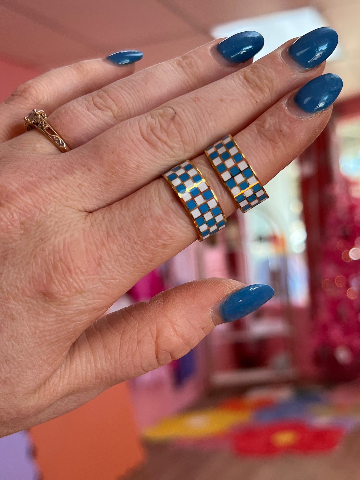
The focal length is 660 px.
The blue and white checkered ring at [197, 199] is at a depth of 0.17 m.
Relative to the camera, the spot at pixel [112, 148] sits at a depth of 0.17 m.
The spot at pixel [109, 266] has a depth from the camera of 0.17 m.
